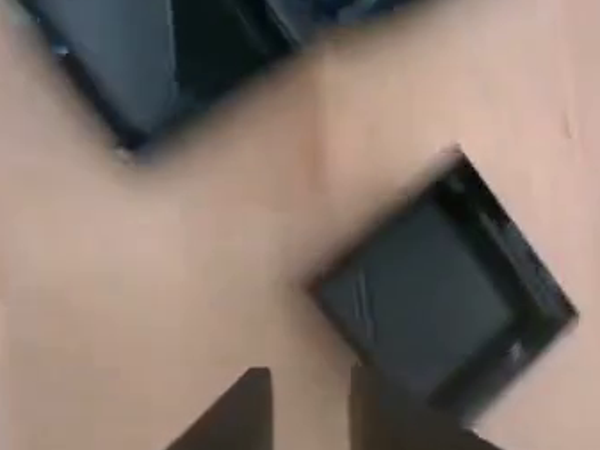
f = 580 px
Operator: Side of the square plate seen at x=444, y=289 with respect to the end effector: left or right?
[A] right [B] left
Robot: [A]
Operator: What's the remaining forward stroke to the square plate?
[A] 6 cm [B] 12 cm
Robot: [A]
